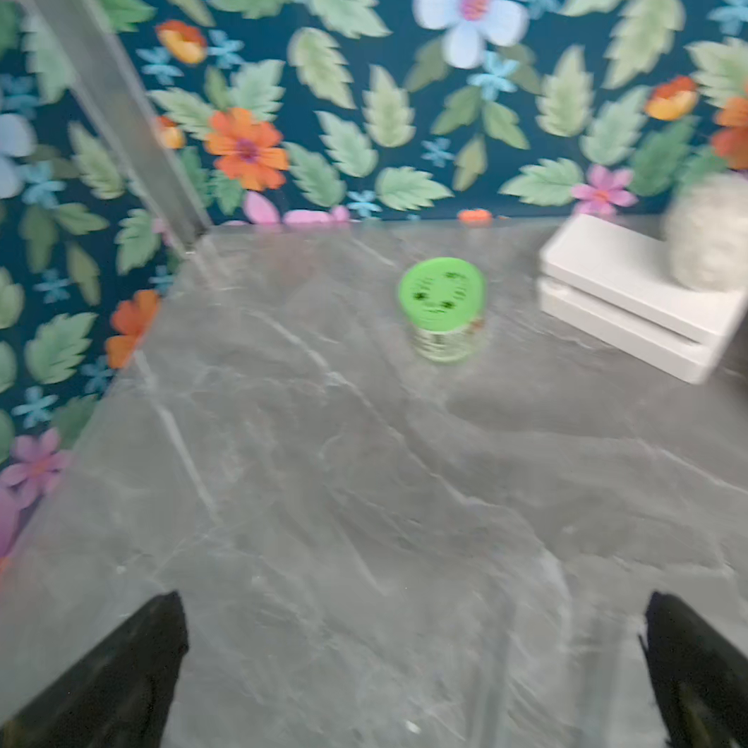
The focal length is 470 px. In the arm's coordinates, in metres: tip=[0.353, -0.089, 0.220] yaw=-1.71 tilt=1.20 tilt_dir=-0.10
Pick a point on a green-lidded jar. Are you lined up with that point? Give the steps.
Green-lidded jar: at (442, 305)
Going straight down, the gripper lands at: (469, 726)
Offset right in the picture ≈ -0.005 m
Offset up in the picture ≈ 0.241 m
Picture right, in the arm's axes = (cos(yaw), sin(yaw)) = (cos(-1.71), sin(-1.71)) = (-0.139, -0.990)
Picture up, in the arm's axes = (-sin(yaw), cos(yaw)) = (0.990, -0.139)
Move = offset right × picture right + offset up × picture up = -0.005 × (-0.139, -0.990) + 0.241 × (0.990, -0.139) = (0.239, -0.029) m
Goal = tip + move = (0.353, -0.089) + (0.239, -0.029) = (0.592, -0.118) m
Distance to move = √(0.239² + (-0.029)²) = 0.241 m
Lined up (within 0.02 m)? 0.241 ≥ 0.02, so no
